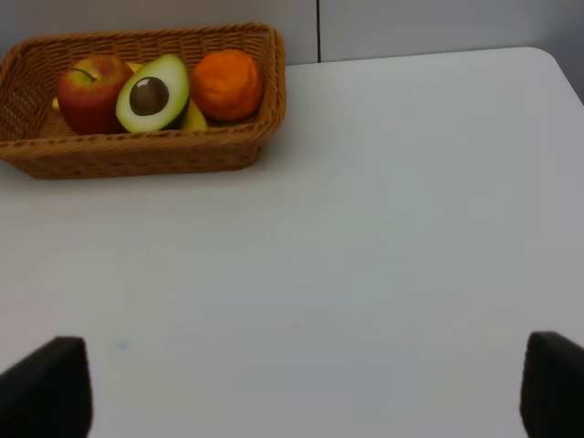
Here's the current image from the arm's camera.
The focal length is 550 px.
Which way, right or left, should the view swing so the shot moves off the red apple at (89,86) and onto the orange at (225,82)? Answer: right
If the photo were rotated 180 degrees, which side of the orange at (225,82) would the red apple at (89,86) be on, right or left? Answer: right
If you ran np.flipud on the photo, which side would the halved avocado at (155,98) appear on, right or left? Answer: left
